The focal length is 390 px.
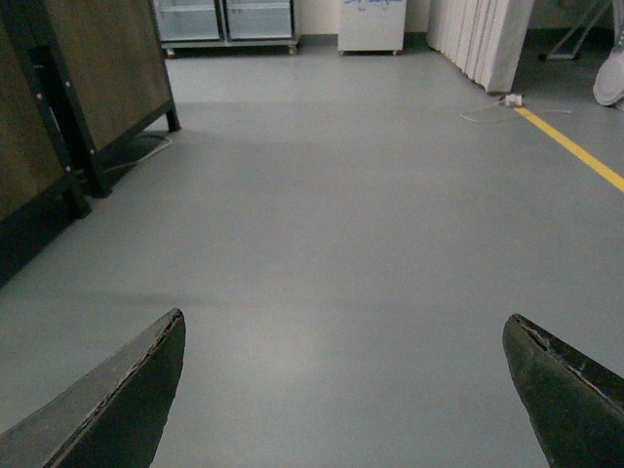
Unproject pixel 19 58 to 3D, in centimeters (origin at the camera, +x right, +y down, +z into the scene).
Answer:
(-72.7, -44.7, 95.7)

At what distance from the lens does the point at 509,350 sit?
0.096m

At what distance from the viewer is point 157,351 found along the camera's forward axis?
82mm

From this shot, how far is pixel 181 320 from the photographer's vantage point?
96 mm

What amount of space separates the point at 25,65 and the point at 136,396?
4.016 feet

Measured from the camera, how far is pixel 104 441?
0.067 m

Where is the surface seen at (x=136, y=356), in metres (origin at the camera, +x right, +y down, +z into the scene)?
(-0.035, 0.024, 0.078)

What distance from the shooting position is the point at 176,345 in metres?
0.092

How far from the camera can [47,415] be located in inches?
2.52

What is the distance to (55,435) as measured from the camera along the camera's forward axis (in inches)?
2.37

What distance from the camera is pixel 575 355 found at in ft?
0.263

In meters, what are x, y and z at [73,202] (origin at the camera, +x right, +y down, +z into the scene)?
(-0.726, -0.111, 1.172)

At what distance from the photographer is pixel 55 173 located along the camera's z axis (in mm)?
1085
